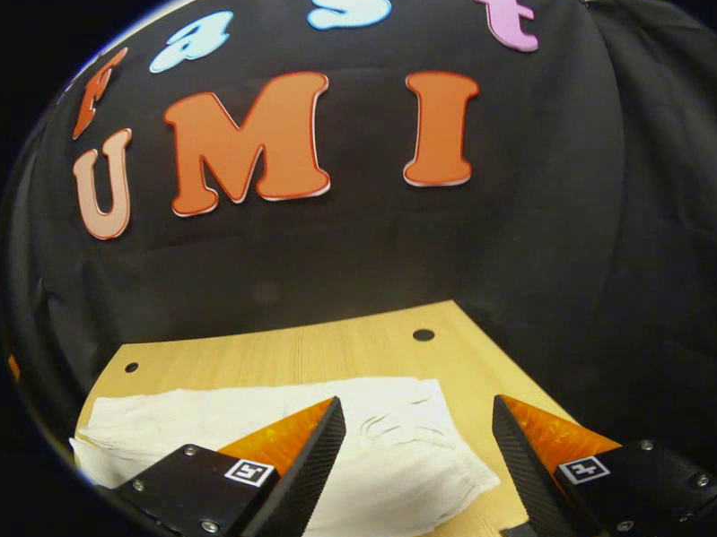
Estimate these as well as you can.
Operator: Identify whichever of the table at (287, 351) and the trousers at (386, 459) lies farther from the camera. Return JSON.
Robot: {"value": "table"}
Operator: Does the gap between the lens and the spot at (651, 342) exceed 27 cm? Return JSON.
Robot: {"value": true}
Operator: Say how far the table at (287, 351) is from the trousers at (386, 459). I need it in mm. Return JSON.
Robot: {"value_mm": 384}
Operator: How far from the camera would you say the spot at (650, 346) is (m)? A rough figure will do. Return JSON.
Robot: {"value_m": 0.43}
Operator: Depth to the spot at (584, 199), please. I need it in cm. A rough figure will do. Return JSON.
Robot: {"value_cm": 53}
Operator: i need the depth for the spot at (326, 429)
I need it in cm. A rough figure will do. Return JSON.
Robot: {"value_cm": 11}
